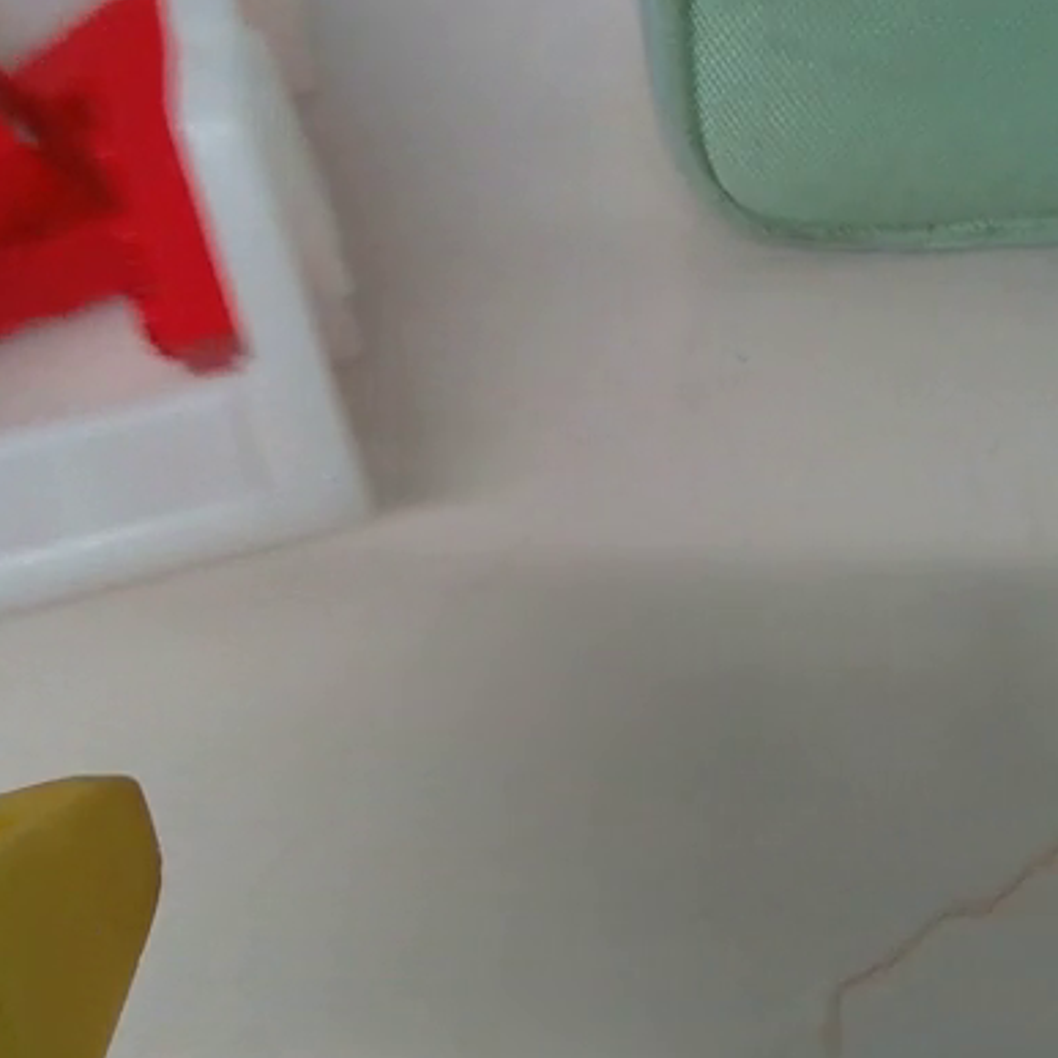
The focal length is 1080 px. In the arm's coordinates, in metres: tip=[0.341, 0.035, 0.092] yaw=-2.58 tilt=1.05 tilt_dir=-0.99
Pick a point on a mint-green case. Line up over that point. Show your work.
Mint-green case: at (944, 17)
Where the gripper would land: (697, 971)
Gap right in the picture: about 0.043 m
Gap up in the picture: about 0.136 m
Picture right, in the arm's axes = (cos(yaw), sin(yaw)) = (cos(-2.58), sin(-2.58)) = (-0.846, -0.533)
Picture up, in the arm's axes = (-sin(yaw), cos(yaw)) = (0.533, -0.846)
Move = gap right * picture right + gap up * picture up = 0.043 * (-0.846, -0.533) + 0.136 * (0.533, -0.846) = (0.036, -0.138) m
New position = tip + move = (0.341, 0.035) + (0.036, -0.138) = (0.377, -0.103) m
Distance to move = sqrt(0.036^2 + (-0.138)^2) = 0.143 m
Lined up to begin with (within 0.02 m)? 0.143 >= 0.02, so no
